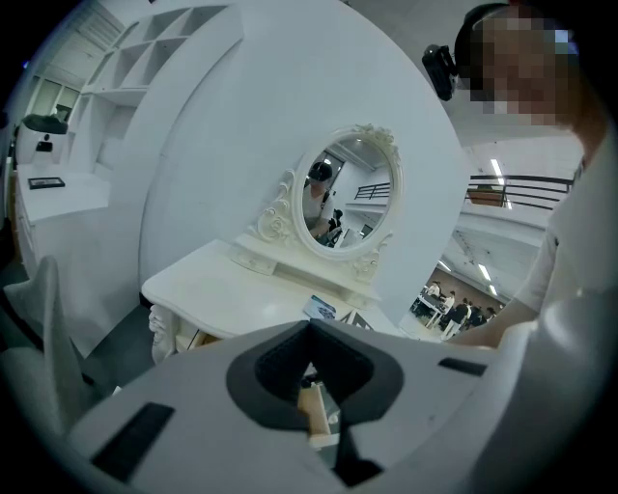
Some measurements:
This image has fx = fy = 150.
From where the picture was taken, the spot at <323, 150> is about 59.1 centimetres away.
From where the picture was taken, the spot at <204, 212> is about 60.4 centimetres away.
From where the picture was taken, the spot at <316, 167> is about 61.8 centimetres away.
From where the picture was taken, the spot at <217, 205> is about 60.6 centimetres away.
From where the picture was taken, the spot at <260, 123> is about 53.3 centimetres away.
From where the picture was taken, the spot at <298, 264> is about 59.7 centimetres away.
